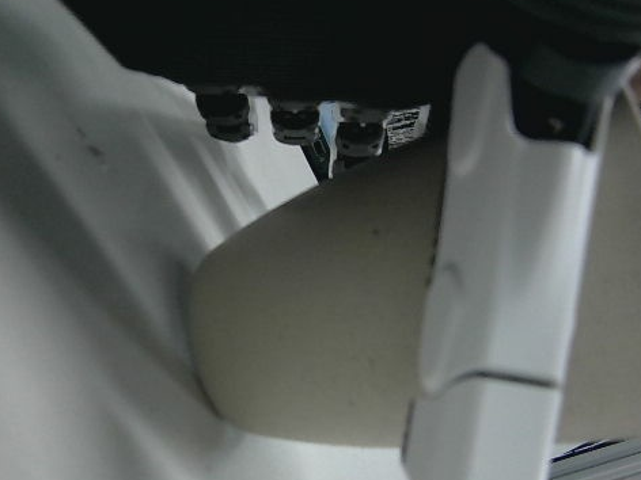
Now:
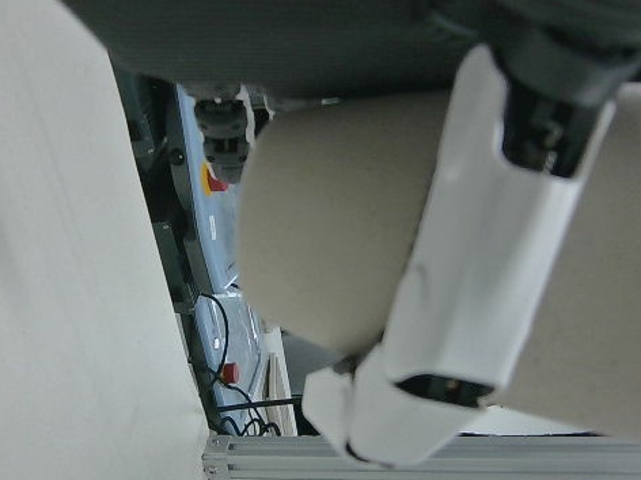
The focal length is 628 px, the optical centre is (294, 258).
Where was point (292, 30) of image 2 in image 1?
on the gripper
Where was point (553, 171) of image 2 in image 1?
on the gripper
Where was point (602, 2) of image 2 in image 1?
on the gripper
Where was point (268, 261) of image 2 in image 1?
moved
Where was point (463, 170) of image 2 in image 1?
moved
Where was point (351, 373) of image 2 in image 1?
on the gripper
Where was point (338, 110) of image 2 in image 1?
moved
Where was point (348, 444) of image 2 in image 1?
on the gripper
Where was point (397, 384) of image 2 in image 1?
on the gripper
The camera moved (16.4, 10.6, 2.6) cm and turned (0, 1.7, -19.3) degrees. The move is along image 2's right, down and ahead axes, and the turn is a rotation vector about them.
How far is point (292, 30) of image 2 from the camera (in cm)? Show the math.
Same point in image 1: it moves with the camera, so can't triangulate
Depth ≈ 8.1 cm
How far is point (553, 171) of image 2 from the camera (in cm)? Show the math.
Same point in image 1: it moves with the camera, so can't triangulate
Depth ≈ 7.4 cm
